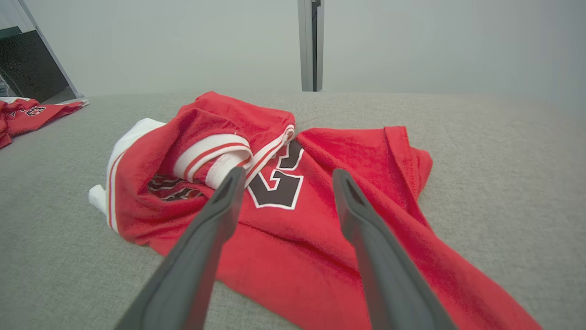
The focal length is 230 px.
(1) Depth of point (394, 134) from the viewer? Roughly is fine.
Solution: 19 cm.
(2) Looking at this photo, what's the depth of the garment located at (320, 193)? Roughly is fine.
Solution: 18 cm.
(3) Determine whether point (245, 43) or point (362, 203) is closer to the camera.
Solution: Point (362, 203).
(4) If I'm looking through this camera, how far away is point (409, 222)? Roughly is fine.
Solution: 16 cm.
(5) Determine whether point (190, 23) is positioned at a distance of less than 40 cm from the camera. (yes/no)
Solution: No.
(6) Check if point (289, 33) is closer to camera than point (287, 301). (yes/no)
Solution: No.
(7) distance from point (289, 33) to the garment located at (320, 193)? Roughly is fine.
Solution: 58 cm.
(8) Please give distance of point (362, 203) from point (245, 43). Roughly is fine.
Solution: 70 cm.
